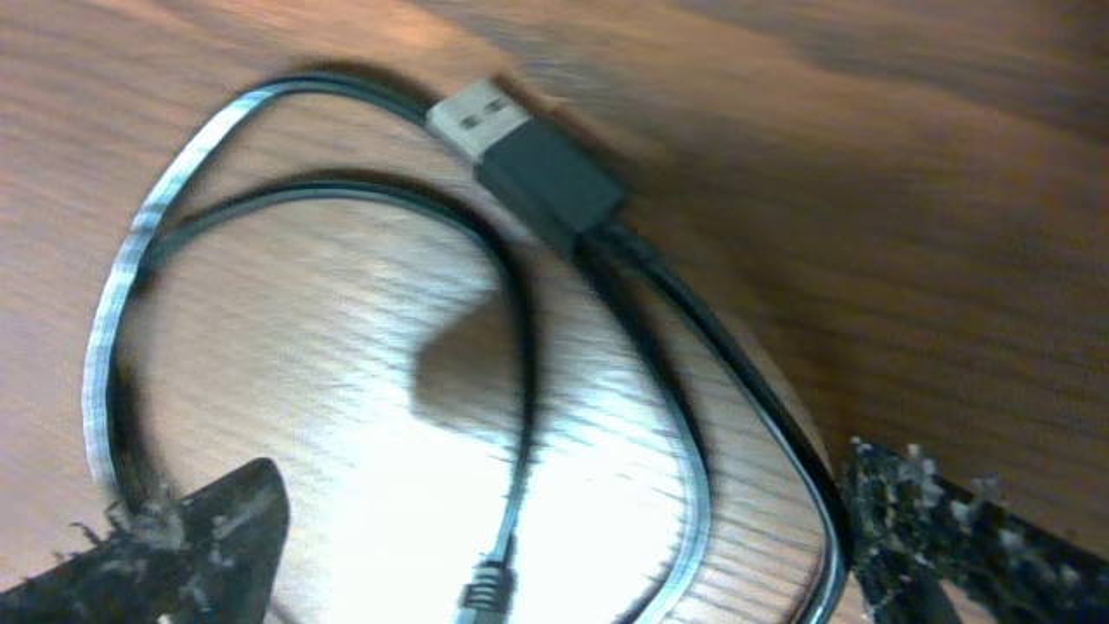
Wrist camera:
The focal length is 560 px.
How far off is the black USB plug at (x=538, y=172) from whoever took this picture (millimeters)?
The black USB plug at (x=538, y=172) sits about 95 mm away.
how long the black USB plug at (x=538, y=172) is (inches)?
I'd put the black USB plug at (x=538, y=172) at 1.4 in.
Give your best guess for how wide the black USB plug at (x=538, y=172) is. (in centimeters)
Probably around 1.6 cm.
